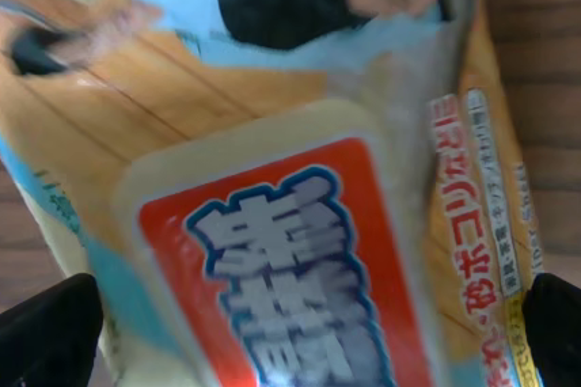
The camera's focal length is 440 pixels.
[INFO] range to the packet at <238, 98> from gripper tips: 4.7 cm
